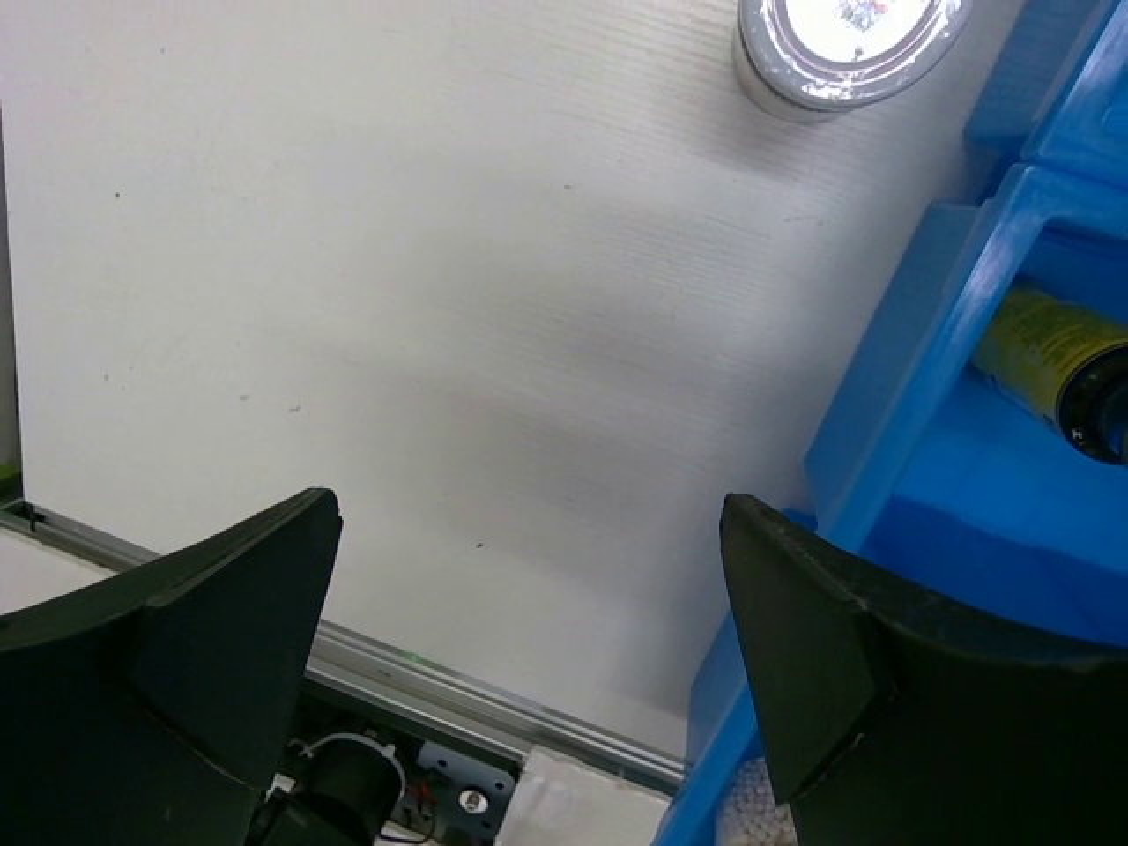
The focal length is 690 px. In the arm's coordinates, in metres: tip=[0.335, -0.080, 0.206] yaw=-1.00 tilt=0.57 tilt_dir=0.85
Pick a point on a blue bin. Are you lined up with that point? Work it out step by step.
Blue bin: pixel (1051, 106)
Spot straight below the gripper: (616, 330)
Gap right in the image ≈ 0.121 m
Gap up in the image ≈ 0.085 m
Image right, in the arm's axes = (cos(yaw), sin(yaw)) = (cos(-1.00), sin(-1.00)) = (0.540, -0.841)
Image up, in the arm's axes = (-sin(yaw), cos(yaw)) = (0.841, 0.540)
Move = gap right × image right + gap up × image up = 0.121 × (0.540, -0.841) + 0.085 × (0.841, 0.540) = (0.137, -0.056) m
Goal = tip + move = (0.335, -0.080) + (0.137, -0.056) = (0.472, -0.136) m
Length of the move = √(0.137² + (-0.056)²) = 0.148 m
Lined up (within 0.02 m)? 0.148 ≥ 0.02, so no
